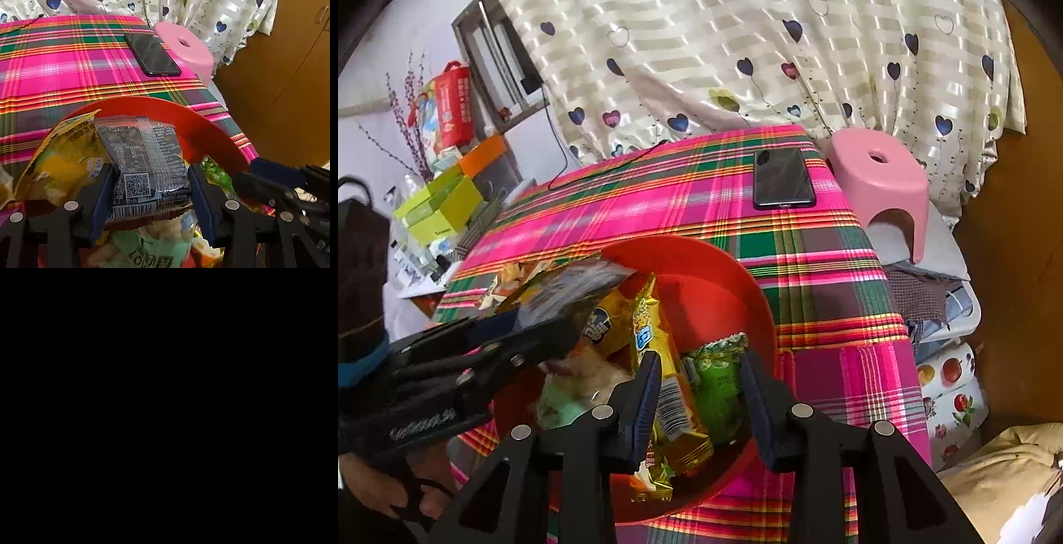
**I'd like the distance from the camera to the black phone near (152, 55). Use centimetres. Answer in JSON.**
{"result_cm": 35.9}

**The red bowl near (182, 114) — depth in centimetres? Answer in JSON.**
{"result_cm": 22.2}

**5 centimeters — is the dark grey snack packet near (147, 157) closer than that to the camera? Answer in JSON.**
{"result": false}

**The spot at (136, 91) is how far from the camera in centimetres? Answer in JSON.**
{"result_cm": 29.0}

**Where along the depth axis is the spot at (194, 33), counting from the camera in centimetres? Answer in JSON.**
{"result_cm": 76.0}

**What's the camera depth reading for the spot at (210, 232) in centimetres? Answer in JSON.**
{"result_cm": 7.0}

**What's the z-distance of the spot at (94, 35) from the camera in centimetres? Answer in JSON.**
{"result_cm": 36.4}

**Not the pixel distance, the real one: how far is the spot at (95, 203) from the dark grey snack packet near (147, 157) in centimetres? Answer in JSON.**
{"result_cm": 4.7}

